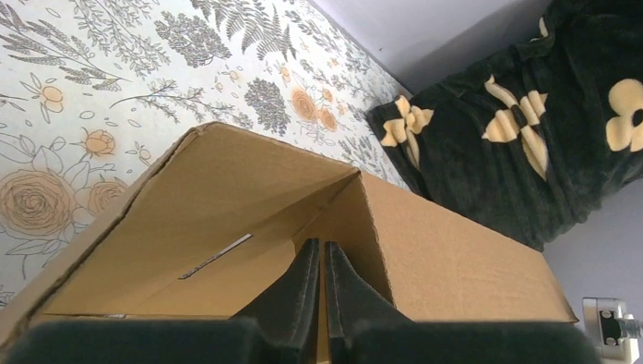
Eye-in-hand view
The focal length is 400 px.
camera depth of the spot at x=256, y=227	15.3 centimetres
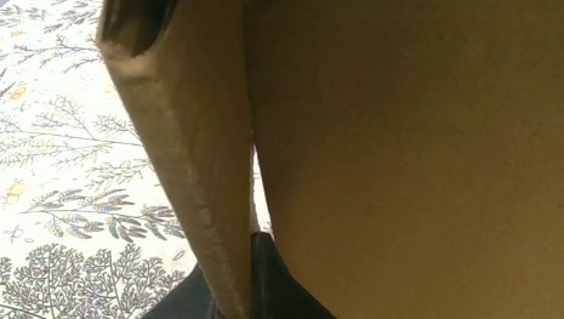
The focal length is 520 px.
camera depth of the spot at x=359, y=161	14.2 centimetres
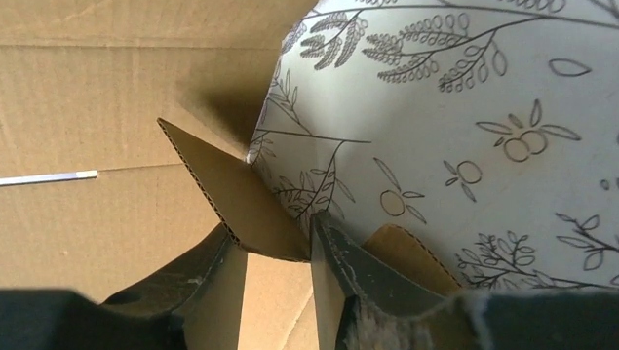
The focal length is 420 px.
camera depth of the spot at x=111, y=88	13.3 centimetres
